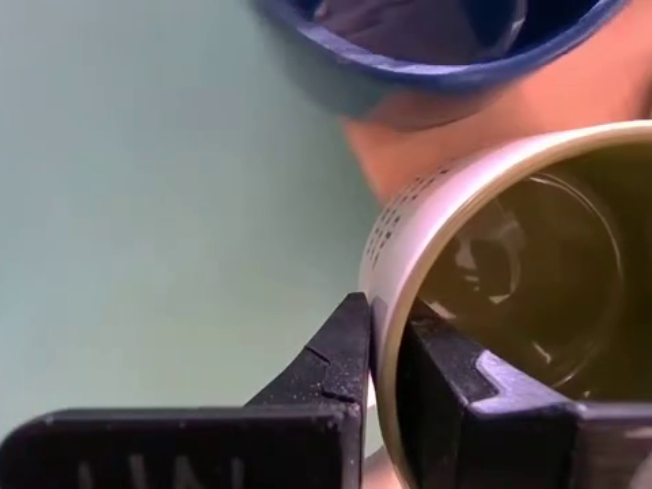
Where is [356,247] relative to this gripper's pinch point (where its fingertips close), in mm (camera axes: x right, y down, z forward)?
(-1, -17, 118)

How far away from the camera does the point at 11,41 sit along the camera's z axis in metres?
0.234

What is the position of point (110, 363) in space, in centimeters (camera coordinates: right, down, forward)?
(-11.5, 6.4, 24.3)

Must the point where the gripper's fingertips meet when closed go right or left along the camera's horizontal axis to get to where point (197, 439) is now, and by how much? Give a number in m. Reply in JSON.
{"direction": "left", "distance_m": 0.027}

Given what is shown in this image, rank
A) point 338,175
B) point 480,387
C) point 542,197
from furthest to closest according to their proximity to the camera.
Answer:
point 338,175 → point 542,197 → point 480,387

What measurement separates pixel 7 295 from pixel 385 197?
210mm

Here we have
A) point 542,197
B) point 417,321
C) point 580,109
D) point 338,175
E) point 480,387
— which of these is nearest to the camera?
point 480,387

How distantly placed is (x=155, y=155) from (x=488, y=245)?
17.4 cm

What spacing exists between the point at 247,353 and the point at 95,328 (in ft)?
0.271

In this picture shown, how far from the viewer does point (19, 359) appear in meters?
0.246

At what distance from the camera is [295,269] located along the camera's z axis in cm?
23.1

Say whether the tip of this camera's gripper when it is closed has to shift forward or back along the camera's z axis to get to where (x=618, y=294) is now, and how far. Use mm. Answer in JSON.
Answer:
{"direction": "forward", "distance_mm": 21}

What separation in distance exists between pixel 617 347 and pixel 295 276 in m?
0.148

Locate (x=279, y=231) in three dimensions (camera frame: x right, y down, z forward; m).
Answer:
(-0.024, -0.007, 0.230)

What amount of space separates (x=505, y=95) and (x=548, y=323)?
91 millimetres

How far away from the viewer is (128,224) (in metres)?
0.236

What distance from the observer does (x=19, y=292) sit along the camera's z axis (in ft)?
0.798

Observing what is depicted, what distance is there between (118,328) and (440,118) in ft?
0.639

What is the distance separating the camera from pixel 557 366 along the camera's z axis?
13.3 centimetres

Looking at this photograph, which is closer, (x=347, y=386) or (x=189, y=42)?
(x=347, y=386)

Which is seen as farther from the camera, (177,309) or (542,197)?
(177,309)

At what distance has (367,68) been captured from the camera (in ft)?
0.313

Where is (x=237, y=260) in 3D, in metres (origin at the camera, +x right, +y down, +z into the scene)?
(-0.046, 0.008, 0.233)

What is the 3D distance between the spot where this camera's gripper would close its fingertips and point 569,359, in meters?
0.066

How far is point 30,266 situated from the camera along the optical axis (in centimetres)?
24.2

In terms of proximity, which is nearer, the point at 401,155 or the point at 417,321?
the point at 417,321

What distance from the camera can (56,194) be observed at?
0.238 meters
